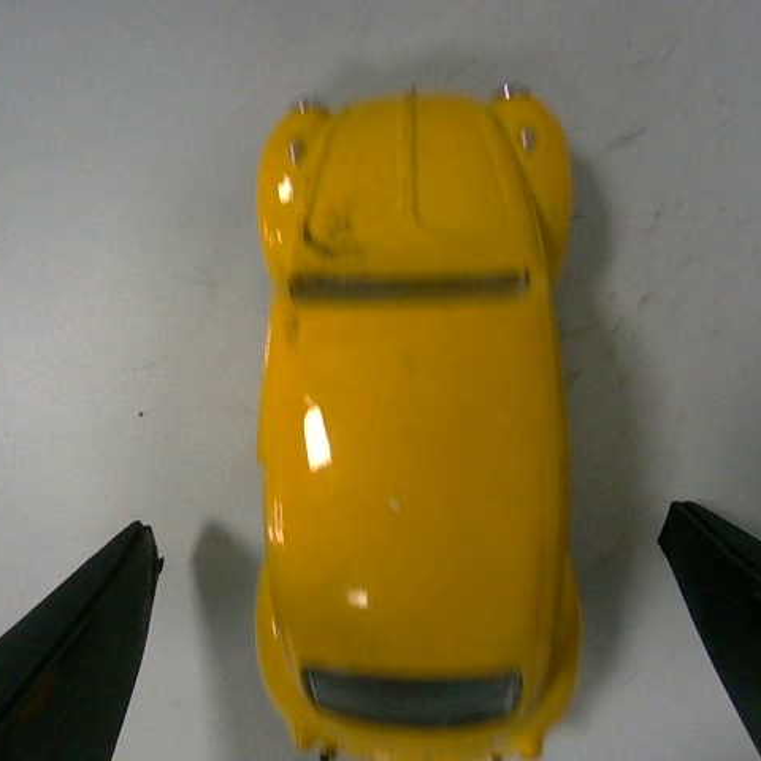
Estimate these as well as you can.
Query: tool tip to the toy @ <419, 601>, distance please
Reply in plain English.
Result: The toy @ <419, 601> is located 0.026 m from the end effector's fingertips.
